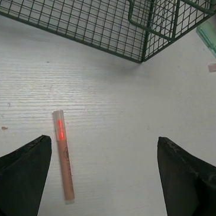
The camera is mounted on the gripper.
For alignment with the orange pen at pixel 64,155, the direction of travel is left.
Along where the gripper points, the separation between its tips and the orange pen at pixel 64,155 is 2.6 in.
